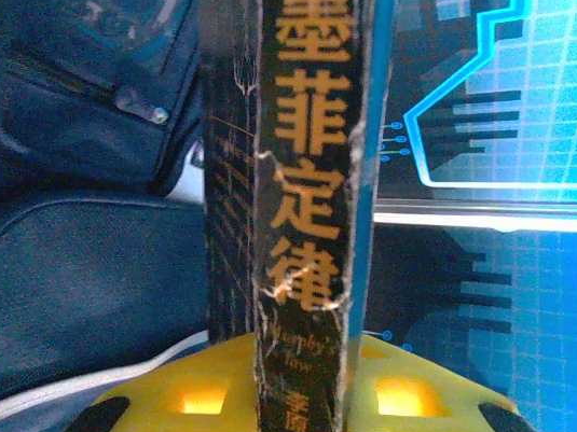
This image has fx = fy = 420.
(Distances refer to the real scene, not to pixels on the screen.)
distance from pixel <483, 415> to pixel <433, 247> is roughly 81 cm
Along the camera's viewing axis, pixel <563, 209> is 74 cm out.
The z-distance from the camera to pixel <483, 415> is 6 cm.
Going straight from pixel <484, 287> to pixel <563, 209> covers 20 cm.
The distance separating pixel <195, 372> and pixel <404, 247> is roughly 81 cm.
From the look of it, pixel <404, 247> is 85 cm from the camera.
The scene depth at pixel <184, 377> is 7 cm.
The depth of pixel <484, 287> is 76 cm.
